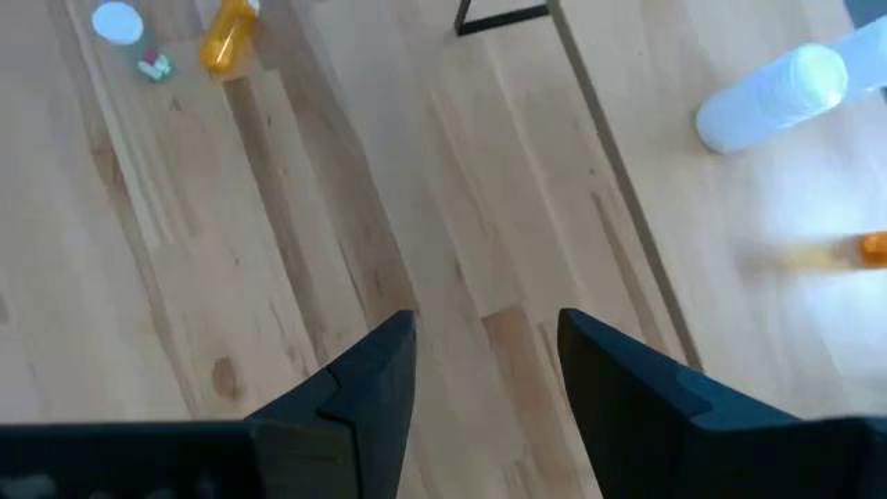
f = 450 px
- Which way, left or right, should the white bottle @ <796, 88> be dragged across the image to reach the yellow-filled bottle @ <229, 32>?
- Left.
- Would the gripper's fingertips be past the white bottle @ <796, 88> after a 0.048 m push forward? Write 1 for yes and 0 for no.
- 0
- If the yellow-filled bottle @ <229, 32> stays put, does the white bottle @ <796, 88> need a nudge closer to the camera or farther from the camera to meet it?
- Farther.
